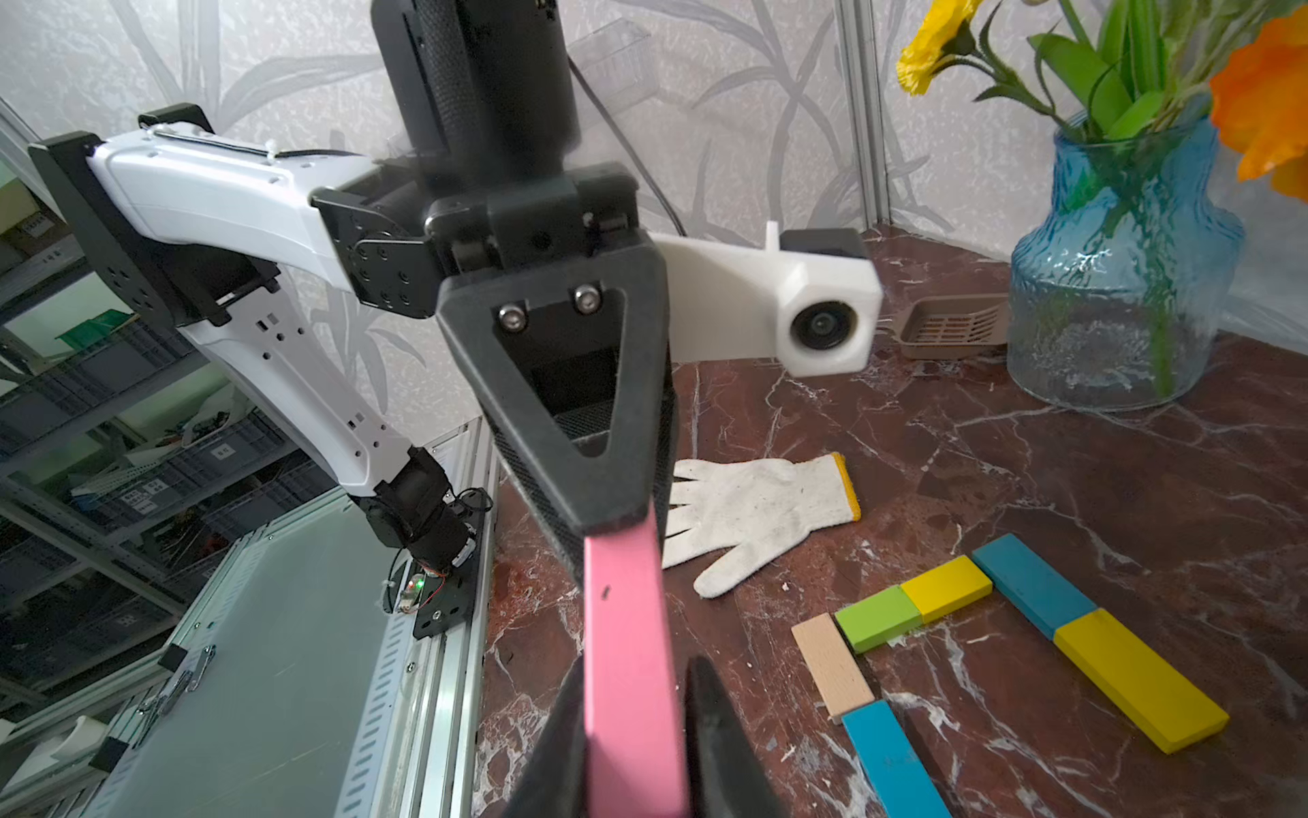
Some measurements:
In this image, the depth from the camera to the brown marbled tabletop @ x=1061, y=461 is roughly 0.359 m.
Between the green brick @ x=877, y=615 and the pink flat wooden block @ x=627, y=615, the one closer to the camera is the pink flat wooden block.
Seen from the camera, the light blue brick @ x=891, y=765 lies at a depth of 0.260 m.
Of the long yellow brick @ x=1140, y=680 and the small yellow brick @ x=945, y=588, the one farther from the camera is the small yellow brick.
